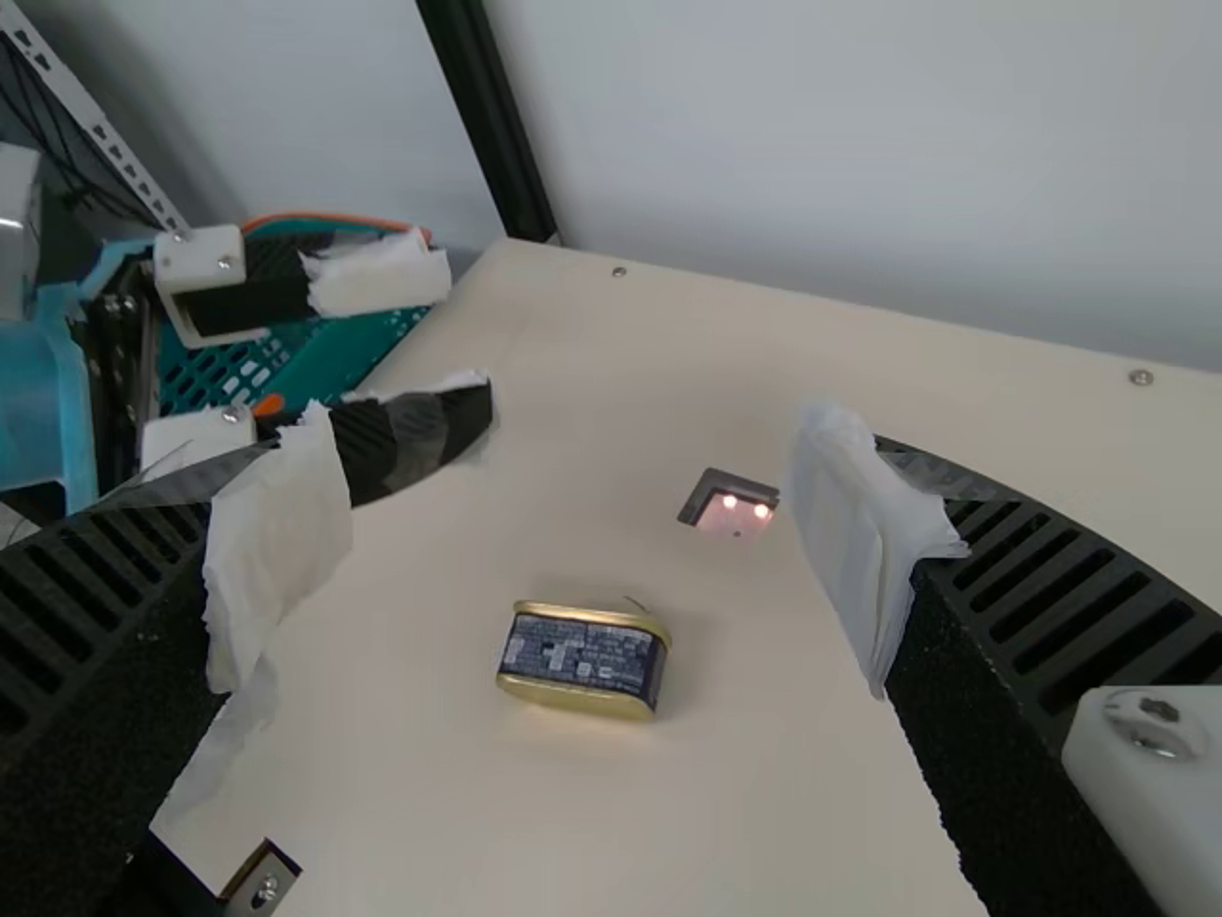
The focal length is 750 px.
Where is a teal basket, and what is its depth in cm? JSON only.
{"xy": [319, 358], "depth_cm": 68.3}
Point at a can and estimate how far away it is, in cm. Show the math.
Pixel: (587, 660)
Opposite edges: (506, 644), (662, 670)
Size in pixels = sqrt((662 - 506)^2 + (670 - 644)^2) = 158 px
True size ≈ 9.7 cm
Distance from the camera = focal length * true size / size in pixels = 750 * 9.7 / 158 = 46.0 cm
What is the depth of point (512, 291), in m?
0.75
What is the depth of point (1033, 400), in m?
0.53
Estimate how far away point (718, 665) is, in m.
0.47
